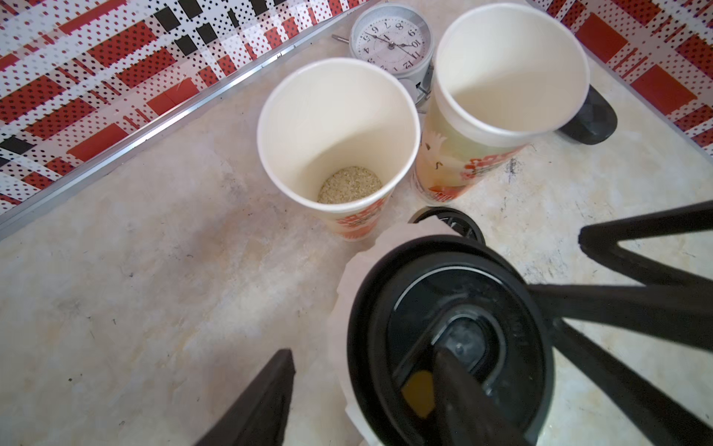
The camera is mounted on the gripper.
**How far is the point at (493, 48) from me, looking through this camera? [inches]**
6.9 inches.

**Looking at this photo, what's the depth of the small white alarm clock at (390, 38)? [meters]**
0.310 meters.

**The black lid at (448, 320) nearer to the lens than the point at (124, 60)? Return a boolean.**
True

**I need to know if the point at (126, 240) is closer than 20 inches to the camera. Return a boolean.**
True

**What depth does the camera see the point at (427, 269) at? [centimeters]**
10.0 centimeters.

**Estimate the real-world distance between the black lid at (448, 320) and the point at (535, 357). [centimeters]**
3.5 centimeters.

